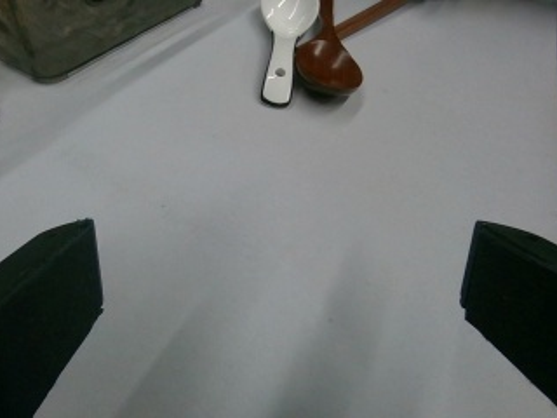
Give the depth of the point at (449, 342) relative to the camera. It's 14.4cm away.
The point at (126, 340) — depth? Approximately 12.1cm.
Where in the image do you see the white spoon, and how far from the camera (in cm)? (282, 42), 23.9cm
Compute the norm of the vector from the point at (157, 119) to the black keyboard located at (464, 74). I don't see the black keyboard anywhere in the frame.
